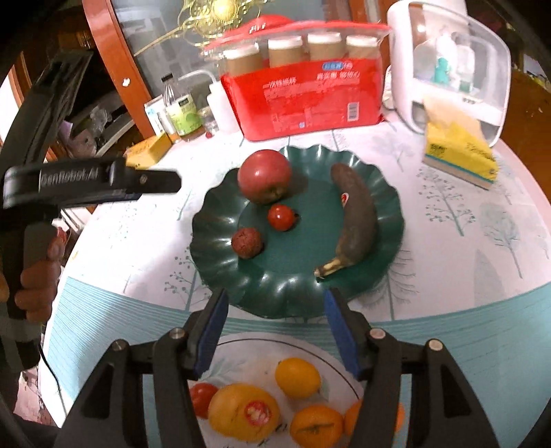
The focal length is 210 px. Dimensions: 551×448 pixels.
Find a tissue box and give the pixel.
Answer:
(460, 155)

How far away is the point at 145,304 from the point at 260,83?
0.365m

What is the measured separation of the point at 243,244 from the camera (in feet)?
0.686

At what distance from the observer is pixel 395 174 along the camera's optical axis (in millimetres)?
260

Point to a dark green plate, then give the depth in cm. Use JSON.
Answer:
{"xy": [214, 248], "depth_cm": 23.4}

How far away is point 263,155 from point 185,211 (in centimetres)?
15.9

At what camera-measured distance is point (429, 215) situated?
209 mm

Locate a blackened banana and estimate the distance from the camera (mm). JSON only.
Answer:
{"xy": [355, 214], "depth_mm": 194}

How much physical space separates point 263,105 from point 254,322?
33.0 cm

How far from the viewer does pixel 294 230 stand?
0.234 metres

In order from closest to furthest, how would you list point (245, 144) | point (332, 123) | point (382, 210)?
point (382, 210), point (332, 123), point (245, 144)

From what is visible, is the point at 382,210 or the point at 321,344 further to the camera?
the point at 382,210

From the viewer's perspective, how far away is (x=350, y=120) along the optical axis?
0.341 metres

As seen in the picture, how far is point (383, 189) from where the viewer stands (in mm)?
221

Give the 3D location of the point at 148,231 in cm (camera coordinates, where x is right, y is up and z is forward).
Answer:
(-21.2, 1.0, 30.6)

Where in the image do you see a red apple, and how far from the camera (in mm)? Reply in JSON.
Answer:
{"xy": [264, 176], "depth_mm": 229}

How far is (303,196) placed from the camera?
0.262 m

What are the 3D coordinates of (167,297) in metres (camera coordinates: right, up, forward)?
(-0.131, -0.073, 0.223)

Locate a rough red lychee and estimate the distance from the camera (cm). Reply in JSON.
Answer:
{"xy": [246, 243], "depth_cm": 20.9}

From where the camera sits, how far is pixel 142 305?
0.224m

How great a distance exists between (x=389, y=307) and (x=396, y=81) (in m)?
0.421

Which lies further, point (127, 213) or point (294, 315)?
point (127, 213)

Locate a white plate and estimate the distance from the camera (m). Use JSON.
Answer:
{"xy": [241, 358], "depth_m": 0.169}
